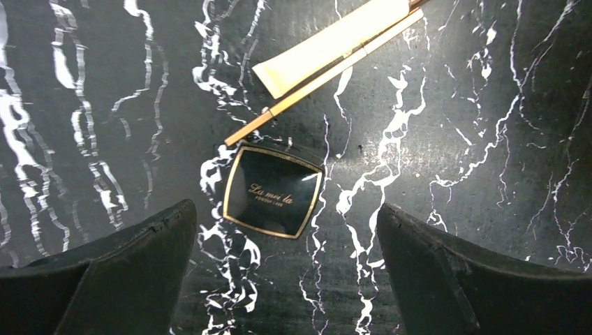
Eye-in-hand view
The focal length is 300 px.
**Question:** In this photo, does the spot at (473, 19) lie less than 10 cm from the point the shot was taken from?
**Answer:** no

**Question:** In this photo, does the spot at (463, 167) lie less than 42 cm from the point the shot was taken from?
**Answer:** yes

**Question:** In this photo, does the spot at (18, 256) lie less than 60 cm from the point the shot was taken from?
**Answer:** yes

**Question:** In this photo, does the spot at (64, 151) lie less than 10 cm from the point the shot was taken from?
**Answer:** no

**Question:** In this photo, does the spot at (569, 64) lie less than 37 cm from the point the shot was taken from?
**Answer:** yes

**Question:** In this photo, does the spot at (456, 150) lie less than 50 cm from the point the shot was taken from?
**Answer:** yes

